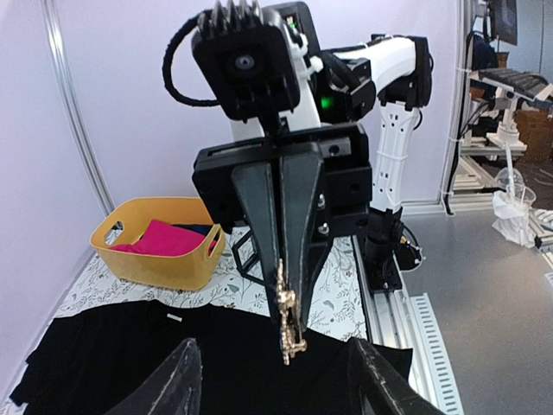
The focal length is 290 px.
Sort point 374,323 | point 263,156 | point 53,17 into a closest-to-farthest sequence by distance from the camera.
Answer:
point 263,156 → point 374,323 → point 53,17

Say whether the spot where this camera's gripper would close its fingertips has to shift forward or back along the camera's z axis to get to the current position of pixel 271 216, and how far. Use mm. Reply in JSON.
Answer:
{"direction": "forward", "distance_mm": 36}

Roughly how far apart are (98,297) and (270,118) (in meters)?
0.67

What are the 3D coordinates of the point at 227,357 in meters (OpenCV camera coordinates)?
(-0.079, 0.263, 0.454)

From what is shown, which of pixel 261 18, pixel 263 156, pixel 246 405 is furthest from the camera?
pixel 246 405

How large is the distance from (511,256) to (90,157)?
46.24 inches

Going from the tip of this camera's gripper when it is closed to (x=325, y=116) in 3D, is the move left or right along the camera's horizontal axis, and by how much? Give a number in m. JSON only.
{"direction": "right", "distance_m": 0.045}

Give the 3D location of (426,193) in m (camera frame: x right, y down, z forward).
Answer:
(0.431, -0.030, 0.759)

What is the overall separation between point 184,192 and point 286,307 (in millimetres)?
763

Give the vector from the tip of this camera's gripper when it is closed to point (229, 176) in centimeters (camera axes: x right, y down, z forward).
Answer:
(-2.4, -6.6, 6.3)

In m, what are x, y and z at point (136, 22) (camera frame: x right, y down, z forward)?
(-0.335, -0.440, 0.568)

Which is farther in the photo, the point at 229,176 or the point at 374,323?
the point at 374,323

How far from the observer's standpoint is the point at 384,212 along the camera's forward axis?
1.694ft

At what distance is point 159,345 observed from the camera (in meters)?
0.48

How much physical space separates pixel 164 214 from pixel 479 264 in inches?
31.14

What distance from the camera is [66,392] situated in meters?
0.37

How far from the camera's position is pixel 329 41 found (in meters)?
0.58

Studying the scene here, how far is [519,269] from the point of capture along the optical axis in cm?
50.7

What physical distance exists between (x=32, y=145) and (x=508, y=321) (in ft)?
3.66

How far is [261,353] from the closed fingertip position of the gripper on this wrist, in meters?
0.42

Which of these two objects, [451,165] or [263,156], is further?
[451,165]

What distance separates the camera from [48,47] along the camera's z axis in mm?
559

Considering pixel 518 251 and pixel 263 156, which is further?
pixel 518 251

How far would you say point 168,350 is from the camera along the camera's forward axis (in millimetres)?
468

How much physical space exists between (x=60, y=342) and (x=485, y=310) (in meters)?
0.88

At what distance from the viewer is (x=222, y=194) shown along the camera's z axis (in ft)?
0.54

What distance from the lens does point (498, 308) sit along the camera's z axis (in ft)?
1.46
